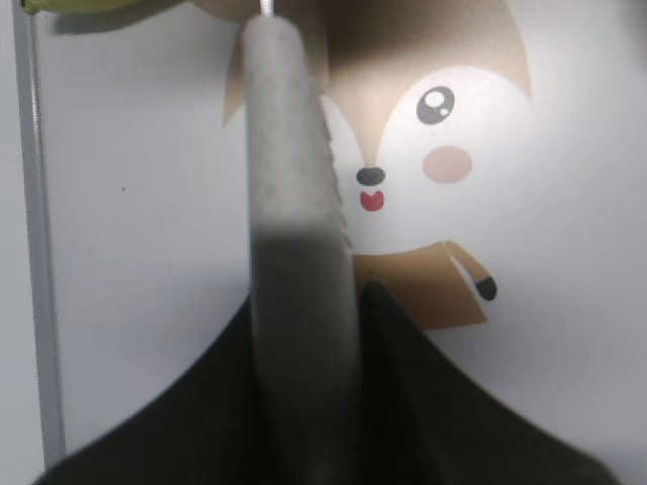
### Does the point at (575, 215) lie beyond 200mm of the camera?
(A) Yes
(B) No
(B) No

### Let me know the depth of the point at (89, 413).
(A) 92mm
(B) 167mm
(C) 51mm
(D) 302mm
(B) 167mm

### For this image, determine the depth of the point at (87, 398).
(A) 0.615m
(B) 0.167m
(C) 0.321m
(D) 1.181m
(B) 0.167m

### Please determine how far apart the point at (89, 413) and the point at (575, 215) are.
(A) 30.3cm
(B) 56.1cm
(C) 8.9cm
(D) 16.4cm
(D) 16.4cm

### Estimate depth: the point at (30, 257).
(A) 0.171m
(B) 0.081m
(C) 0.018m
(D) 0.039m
(A) 0.171m

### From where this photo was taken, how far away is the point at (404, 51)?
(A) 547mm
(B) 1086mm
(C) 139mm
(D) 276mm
(C) 139mm

